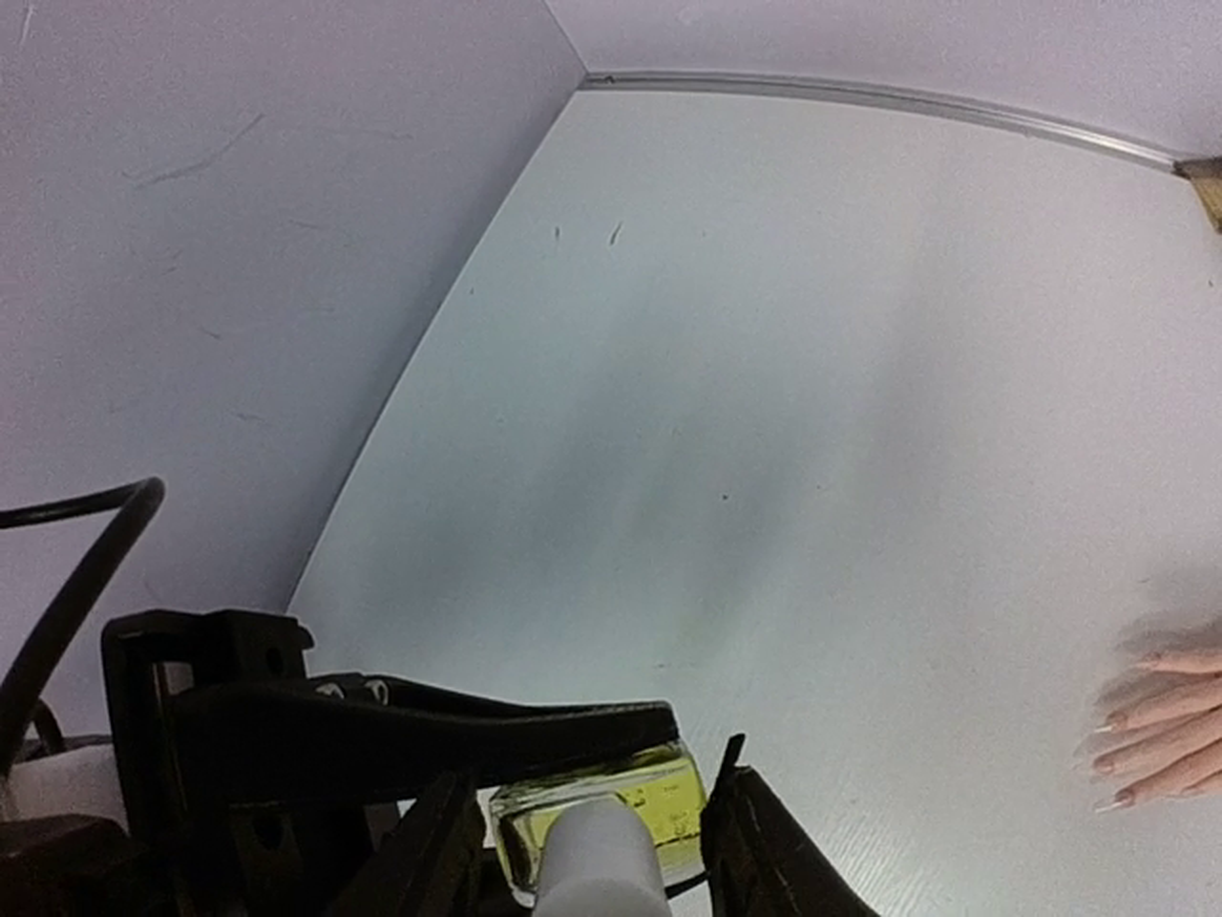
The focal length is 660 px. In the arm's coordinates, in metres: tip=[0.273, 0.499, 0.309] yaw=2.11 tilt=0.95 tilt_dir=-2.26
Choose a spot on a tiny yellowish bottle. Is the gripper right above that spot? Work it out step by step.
Tiny yellowish bottle: pixel (640, 795)
Where the gripper would land: (823, 733)
Gap right in the picture ≈ 0.002 m
Gap up in the picture ≈ -0.001 m
Picture right, in the arm's axes = (cos(yaw), sin(yaw)) = (cos(2.11), sin(2.11)) = (-0.513, 0.858)
Picture up, in the arm's axes = (-sin(yaw), cos(yaw)) = (-0.858, -0.513)
Move = gap right × picture right + gap up × picture up = 0.002 × (-0.513, 0.858) + (-0.001) × (-0.858, -0.513) = (0.000, 0.002) m
New position = tip + move = (0.273, 0.499) + (0.000, 0.002) = (0.273, 0.501) m
Length of the move = √(0.000² + 0.002²) = 0.002 m
Lined up (within 0.02 m)? 0.002 < 0.02, so yes
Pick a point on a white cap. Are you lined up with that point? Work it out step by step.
White cap: pixel (602, 868)
Where the gripper would land: (823, 733)
Gap right in the picture ≈ 0.008 m (measured in the arm's xy plane; from this camera angle, the point appears left of the landing spot)
Gap up in the picture ≈ -0.007 m
Picture right, in the arm's axes = (cos(yaw), sin(yaw)) = (cos(2.11), sin(2.11)) = (-0.513, 0.858)
Picture up, in the arm's axes = (-sin(yaw), cos(yaw)) = (-0.858, -0.513)
Move = gap right × picture right + gap up × picture up = 0.008 × (-0.513, 0.858) + (-0.007) × (-0.858, -0.513) = (0.002, 0.010) m
New position = tip + move = (0.273, 0.499) + (0.002, 0.010) = (0.275, 0.509) m
Length of the move = √(0.002² + 0.010²) = 0.010 m
Lined up (within 0.02 m)? 0.010 < 0.02, so yes
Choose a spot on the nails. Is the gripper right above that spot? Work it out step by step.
Nails: pixel (1116, 725)
Where the gripper would land: (823, 733)
Gap right in the picture ≈ 0.168 m
Gap up in the picture ≈ -0.020 m
Picture right, in the arm's axes = (cos(yaw), sin(yaw)) = (cos(2.11), sin(2.11)) = (-0.513, 0.858)
Picture up, in the arm's axes = (-sin(yaw), cos(yaw)) = (-0.858, -0.513)
Move = gap right × picture right + gap up × picture up = 0.168 × (-0.513, 0.858) + (-0.020) × (-0.858, -0.513) = (-0.069, 0.154) m
New position = tip + move = (0.273, 0.499) + (-0.069, 0.154) = (0.204, 0.653) m
Length of the move = √((-0.069)² + 0.154²) = 0.169 m
Lined up (within 0.02 m)? 0.169 ≥ 0.02, so no
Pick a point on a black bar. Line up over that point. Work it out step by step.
Black bar: pixel (421, 723)
Where the gripper would land: (823, 733)
Gap right in the picture ≈ -0.029 m
Gap up in the picture ≈ 0.010 m
Picture right, in the arm's axes = (cos(yaw), sin(yaw)) = (cos(2.11), sin(2.11)) = (-0.513, 0.858)
Picture up, in the arm's axes = (-sin(yaw), cos(yaw)) = (-0.858, -0.513)
Move = gap right × picture right + gap up × picture up = -0.029 × (-0.513, 0.858) + 0.010 × (-0.858, -0.513) = (0.006, -0.030) m
New position = tip + move = (0.273, 0.499) + (0.006, -0.030) = (0.279, 0.469) m
Length of the move = √(0.006² + (-0.030)²) = 0.031 m
Lined up before moving (within 0.02 m)? 0.031 ≥ 0.02, so no
